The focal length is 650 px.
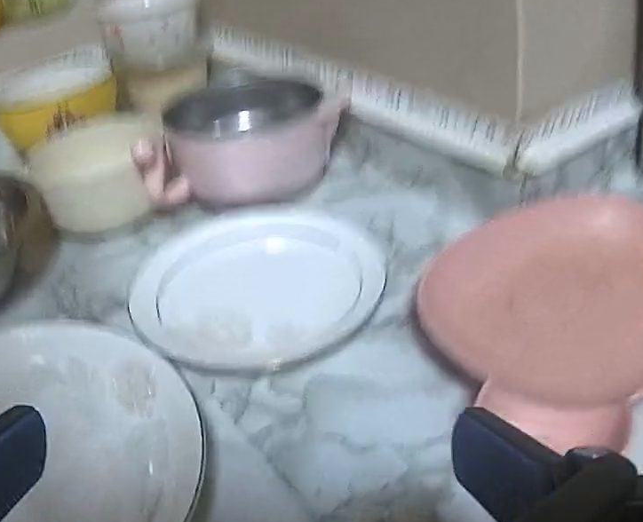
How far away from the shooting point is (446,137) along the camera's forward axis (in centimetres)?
44.3

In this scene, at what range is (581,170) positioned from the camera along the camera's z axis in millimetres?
441

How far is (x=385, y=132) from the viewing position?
0.493 meters

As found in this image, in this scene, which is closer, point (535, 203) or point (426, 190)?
point (535, 203)

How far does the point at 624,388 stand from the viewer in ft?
1.014

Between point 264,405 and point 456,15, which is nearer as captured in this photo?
point 264,405

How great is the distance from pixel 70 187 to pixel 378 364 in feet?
0.820

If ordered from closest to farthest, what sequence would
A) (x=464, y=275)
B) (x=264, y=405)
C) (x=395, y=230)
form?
(x=264, y=405) < (x=464, y=275) < (x=395, y=230)

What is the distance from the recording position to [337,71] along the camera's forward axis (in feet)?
1.759

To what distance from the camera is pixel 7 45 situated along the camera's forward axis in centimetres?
62.5

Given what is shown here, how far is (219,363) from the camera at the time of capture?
0.354 m

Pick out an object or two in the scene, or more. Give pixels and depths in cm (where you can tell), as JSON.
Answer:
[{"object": "large white plate", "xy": [72, 418], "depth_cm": 31.9}, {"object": "cream bowl", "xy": [99, 178]}, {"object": "pink steel-lined pot", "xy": [250, 152], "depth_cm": 44.6}, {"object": "pink mouse-shaped plate", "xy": [587, 303], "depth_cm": 36.9}, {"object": "small white plate", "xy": [258, 289], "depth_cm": 41.6}]

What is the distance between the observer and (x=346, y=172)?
1.738 feet

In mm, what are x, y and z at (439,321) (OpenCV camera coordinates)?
(61, 31, 339)

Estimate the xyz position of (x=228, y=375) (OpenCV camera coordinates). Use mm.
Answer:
(-50, 63, 358)

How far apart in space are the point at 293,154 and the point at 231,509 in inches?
10.24

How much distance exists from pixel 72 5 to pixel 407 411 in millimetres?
618

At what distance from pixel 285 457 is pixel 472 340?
0.117m
